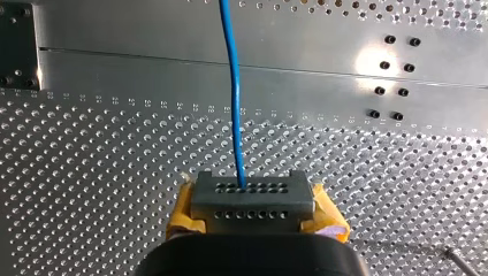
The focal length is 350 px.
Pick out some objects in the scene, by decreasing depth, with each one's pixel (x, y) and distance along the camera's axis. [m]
- black screw: [5, 81]; 0.421 m
- black screw: [32, 82]; 0.420 m
- black metal plate: [18, 59]; 0.415 m

